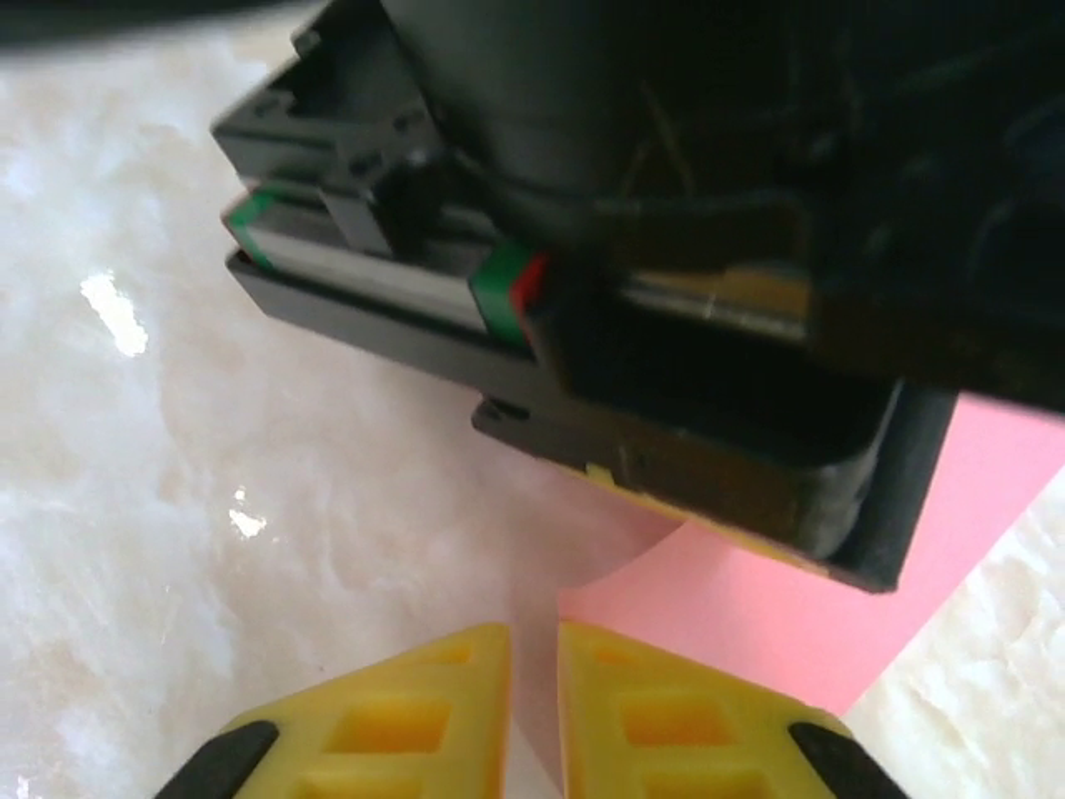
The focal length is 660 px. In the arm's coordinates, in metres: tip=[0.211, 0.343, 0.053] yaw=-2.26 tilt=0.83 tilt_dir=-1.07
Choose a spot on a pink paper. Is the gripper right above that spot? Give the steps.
Pink paper: at (777, 625)
Spot straight below the gripper: (452, 642)
Error right in the picture ≈ 0.084 m
Error up in the picture ≈ 0.002 m
Picture right, in the arm's axes = (cos(yaw), sin(yaw)) = (cos(-2.26), sin(-2.26)) = (-0.636, -0.772)
Picture up, in the arm's axes = (-sin(yaw), cos(yaw)) = (0.772, -0.636)
Move = error right × picture right + error up × picture up = 0.084 × (-0.636, -0.772) + 0.002 × (0.772, -0.636) = (-0.052, -0.066) m
Target = tip + move = (0.211, 0.343) + (-0.052, -0.066) = (0.159, 0.277) m
Distance to move = √((-0.052)² + (-0.066)²) = 0.084 m
Lined up (within 0.02 m)? 0.084 ≥ 0.02, so no
